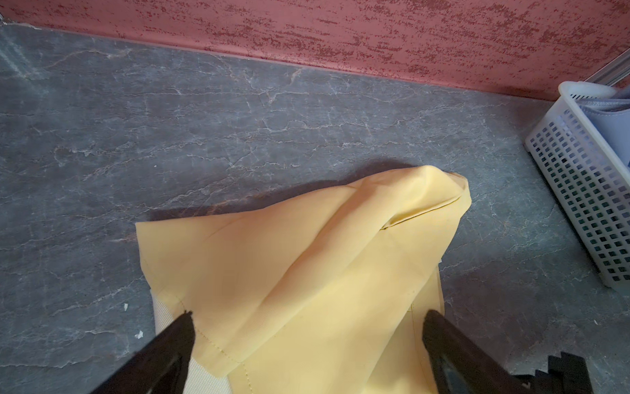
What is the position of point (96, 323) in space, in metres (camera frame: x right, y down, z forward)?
(-0.203, 0.110, 0.211)

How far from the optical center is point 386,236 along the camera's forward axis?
0.287 m

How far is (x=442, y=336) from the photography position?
84 mm

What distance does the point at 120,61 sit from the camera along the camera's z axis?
33.8 cm

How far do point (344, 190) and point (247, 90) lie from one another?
9.04 inches

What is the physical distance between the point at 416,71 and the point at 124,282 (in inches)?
23.47

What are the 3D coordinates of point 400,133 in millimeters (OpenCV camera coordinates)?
(151, -106, 414)

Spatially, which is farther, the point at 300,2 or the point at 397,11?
the point at 397,11

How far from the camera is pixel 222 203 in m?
0.286

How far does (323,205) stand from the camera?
0.271 m

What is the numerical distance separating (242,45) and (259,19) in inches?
2.21

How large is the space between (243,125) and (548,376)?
394mm

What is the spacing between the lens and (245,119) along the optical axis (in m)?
0.348

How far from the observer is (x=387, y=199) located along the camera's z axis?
11.06 inches

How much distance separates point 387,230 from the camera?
289mm

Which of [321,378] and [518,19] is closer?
[321,378]

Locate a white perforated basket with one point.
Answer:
[587, 209]

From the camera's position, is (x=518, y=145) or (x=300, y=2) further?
(x=518, y=145)
